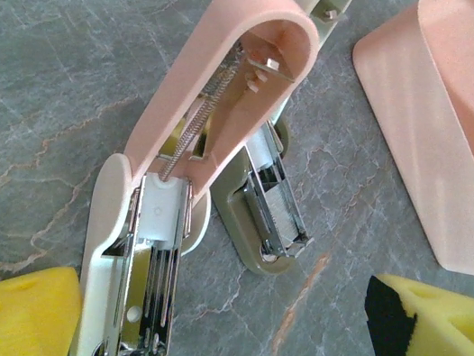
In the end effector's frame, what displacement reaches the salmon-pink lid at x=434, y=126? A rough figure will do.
I'd say 12 cm right, 1 cm up and 12 cm forward.
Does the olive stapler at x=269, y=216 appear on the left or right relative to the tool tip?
Easy: right.
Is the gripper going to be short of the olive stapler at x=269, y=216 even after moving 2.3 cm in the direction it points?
Yes.
